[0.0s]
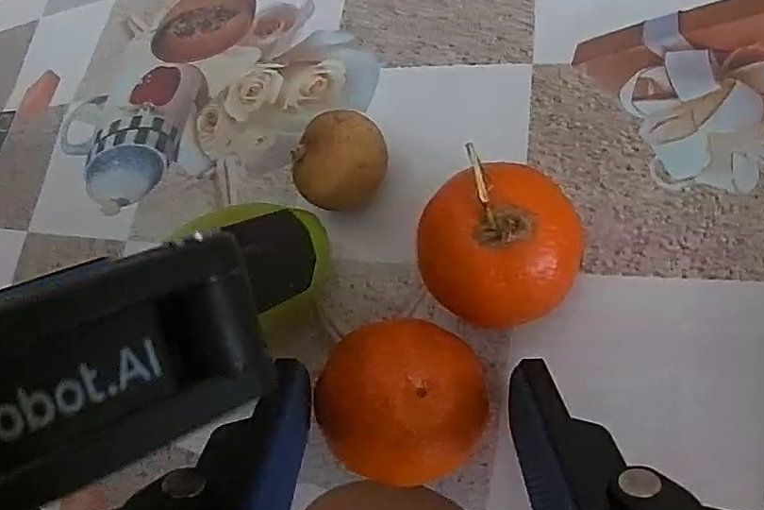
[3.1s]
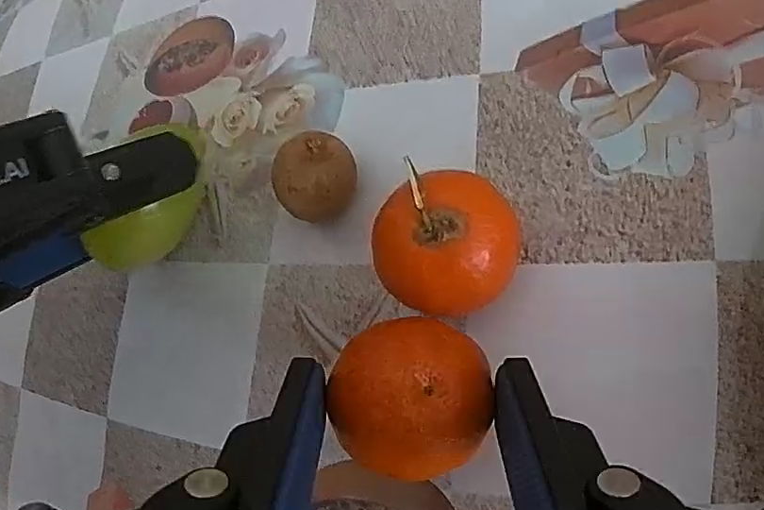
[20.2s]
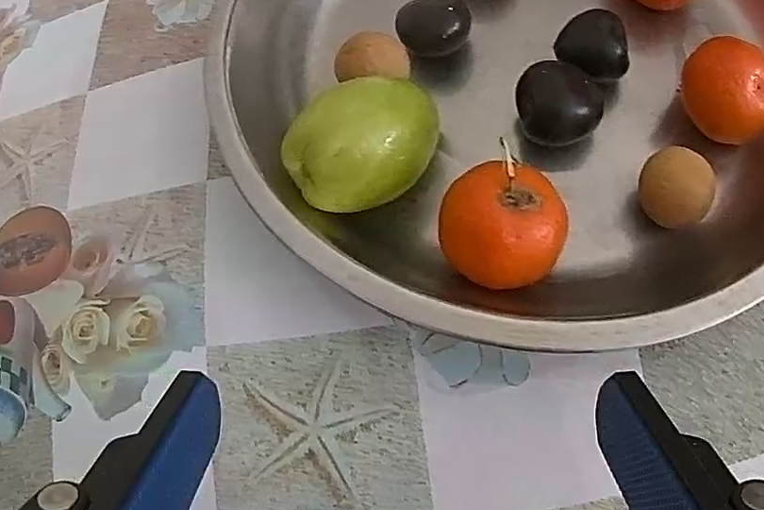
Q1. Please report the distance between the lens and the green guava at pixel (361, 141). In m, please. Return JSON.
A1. {"result_m": 0.159}

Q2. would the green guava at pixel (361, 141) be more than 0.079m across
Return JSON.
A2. {"result": false}

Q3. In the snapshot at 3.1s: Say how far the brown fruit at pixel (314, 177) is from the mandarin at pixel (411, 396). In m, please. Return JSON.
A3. {"result_m": 0.074}

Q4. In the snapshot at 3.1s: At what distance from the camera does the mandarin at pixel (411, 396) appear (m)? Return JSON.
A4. {"result_m": 0.112}

